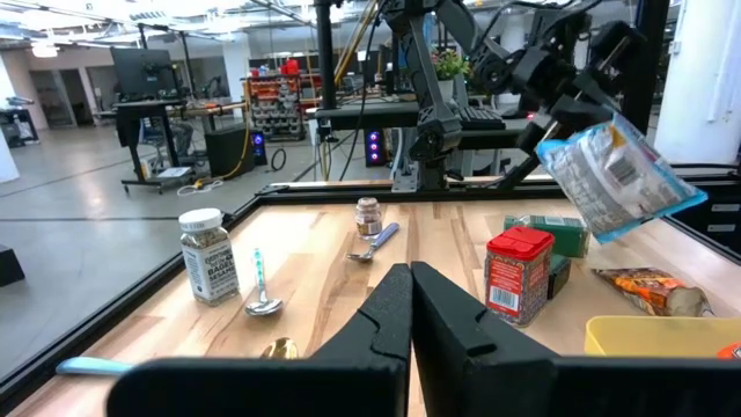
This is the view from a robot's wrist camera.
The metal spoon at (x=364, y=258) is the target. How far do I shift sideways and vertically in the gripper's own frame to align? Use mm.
25mm left, 183mm down

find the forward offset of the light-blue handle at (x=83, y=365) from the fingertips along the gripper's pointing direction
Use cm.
17.7cm

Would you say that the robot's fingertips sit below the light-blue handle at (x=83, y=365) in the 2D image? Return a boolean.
False

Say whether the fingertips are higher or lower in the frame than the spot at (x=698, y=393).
Higher

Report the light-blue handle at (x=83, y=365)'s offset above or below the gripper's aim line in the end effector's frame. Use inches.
7.7in down

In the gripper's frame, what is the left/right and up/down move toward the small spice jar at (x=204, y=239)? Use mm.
204mm left, 118mm down

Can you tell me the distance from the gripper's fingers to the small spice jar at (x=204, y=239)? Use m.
0.375m

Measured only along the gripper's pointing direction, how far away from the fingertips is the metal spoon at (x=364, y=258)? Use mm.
370mm

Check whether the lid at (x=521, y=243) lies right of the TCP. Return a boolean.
True

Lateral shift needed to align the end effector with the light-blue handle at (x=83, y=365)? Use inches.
11.0in left

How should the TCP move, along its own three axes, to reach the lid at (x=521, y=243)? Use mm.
133mm right, 98mm down, 236mm forward

